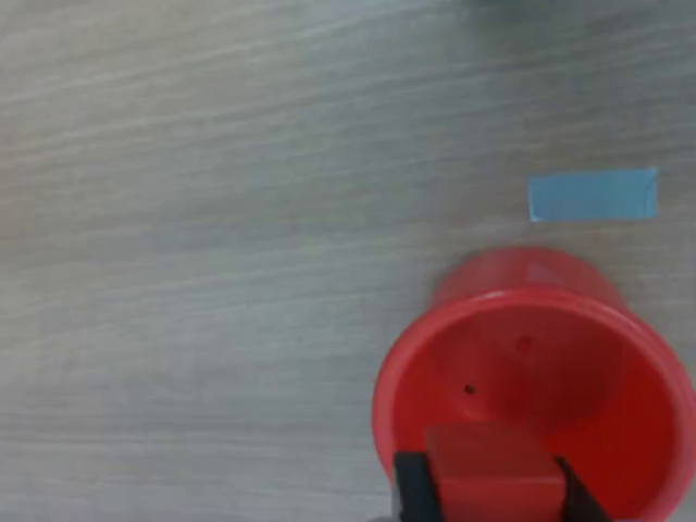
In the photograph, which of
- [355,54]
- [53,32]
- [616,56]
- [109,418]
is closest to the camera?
[616,56]

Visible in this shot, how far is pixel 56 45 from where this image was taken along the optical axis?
27.9 centimetres

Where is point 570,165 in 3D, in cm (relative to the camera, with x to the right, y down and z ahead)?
(8.2, -3.6, 24.6)

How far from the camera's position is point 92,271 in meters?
0.309

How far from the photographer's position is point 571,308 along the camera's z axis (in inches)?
7.43

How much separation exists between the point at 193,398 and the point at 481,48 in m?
0.202

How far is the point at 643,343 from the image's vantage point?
0.603ft

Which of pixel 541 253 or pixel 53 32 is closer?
pixel 541 253

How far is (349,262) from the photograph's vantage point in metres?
0.278

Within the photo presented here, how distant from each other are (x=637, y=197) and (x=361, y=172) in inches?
4.05

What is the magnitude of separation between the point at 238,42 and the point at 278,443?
17.9 centimetres

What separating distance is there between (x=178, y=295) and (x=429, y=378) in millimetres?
120

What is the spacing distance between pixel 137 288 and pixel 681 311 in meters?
0.228

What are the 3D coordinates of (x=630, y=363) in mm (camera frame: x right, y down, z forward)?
(104, 37, 248)

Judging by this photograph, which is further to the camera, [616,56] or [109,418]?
[109,418]

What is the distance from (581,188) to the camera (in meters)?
0.248

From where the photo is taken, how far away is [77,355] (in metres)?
0.326

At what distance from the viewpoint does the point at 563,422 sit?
0.269 m

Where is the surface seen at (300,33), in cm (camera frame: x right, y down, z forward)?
(-1.8, -8.7, 25.4)

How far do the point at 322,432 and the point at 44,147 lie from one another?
7.00 inches

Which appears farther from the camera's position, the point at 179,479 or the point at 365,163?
the point at 179,479

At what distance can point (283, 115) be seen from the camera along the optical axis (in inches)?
10.45

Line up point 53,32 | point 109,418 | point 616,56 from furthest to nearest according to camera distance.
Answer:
point 109,418 → point 53,32 → point 616,56
